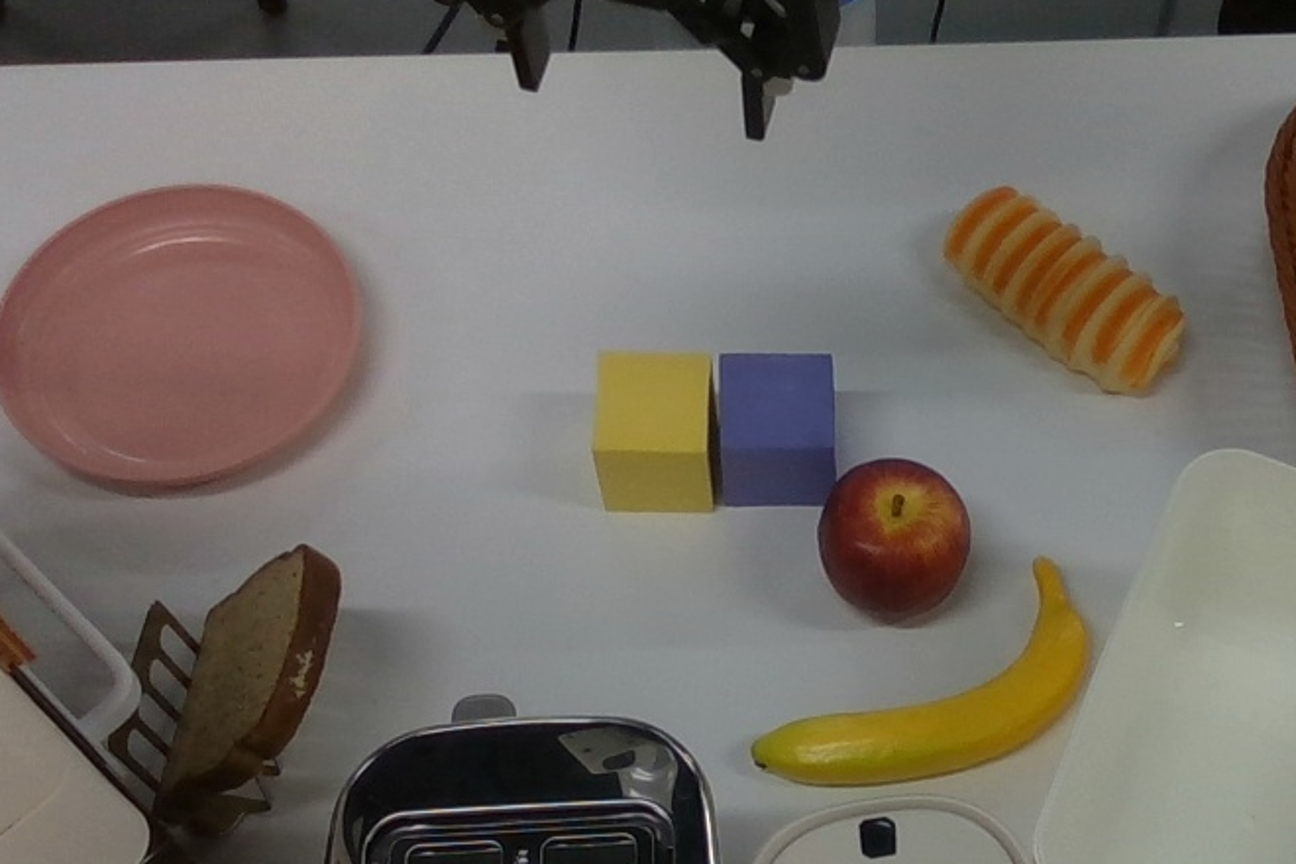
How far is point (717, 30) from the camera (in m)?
0.625
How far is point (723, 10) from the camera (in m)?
0.630
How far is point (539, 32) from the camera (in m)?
0.685
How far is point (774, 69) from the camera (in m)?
0.650
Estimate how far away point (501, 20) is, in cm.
65.6
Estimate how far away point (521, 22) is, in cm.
66.2
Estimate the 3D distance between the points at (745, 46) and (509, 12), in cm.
9.2
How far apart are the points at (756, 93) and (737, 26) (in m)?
0.032
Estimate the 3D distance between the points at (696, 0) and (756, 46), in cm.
3.1
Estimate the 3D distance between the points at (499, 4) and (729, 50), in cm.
8.8
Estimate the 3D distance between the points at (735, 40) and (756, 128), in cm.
5.0
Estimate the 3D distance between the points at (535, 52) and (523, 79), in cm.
1.1
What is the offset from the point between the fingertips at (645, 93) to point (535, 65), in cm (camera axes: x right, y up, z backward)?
-4.3, 0.9, 0.5
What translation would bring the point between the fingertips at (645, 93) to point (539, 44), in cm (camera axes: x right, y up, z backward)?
-4.1, 1.7, 0.7
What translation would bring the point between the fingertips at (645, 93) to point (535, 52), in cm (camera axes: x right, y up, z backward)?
-4.2, 1.3, 0.9
